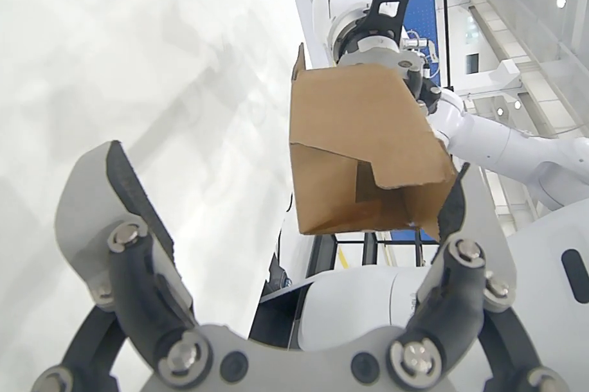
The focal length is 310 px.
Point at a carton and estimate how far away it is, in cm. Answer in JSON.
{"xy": [360, 140], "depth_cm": 16.7}
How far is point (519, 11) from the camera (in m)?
5.40
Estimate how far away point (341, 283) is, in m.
0.60
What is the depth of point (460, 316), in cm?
6.8
